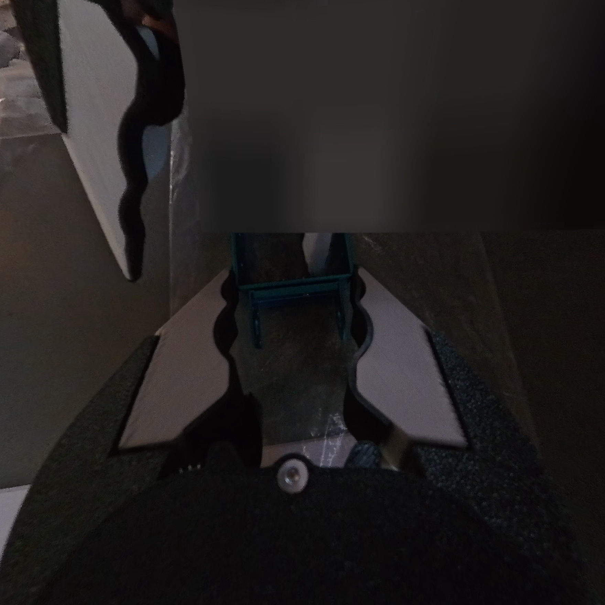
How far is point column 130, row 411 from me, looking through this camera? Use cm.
Maybe 6.7 cm.
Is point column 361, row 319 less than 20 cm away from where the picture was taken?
yes
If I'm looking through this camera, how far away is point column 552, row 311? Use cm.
Estimated at 15.3 cm.
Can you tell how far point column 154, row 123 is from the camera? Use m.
The depth is 0.119 m.
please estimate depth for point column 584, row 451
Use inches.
The camera is 5.4 in from point column 584, row 451.
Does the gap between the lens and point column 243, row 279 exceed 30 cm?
no
